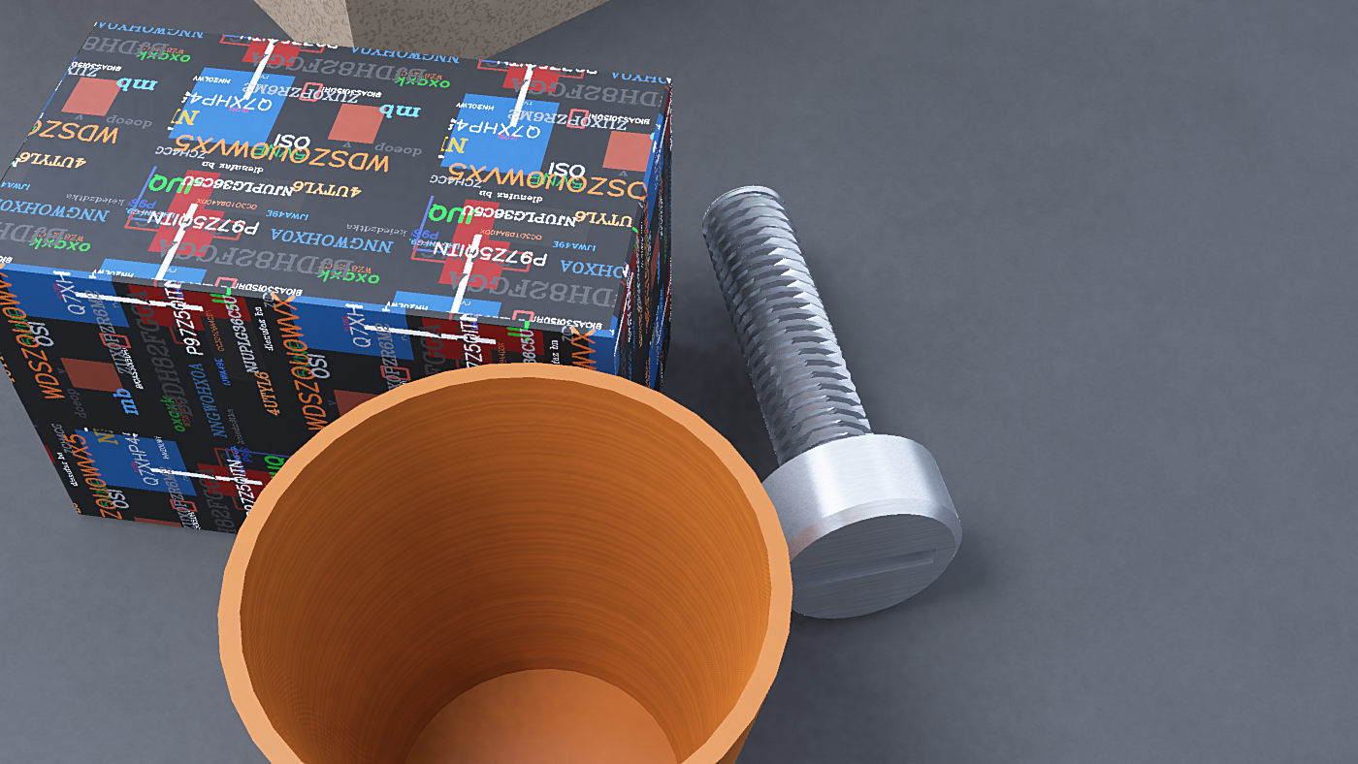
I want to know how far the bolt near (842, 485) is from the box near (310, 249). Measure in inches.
4.0 inches
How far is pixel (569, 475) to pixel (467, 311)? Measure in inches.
1.3 inches
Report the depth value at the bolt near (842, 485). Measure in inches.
11.1 inches
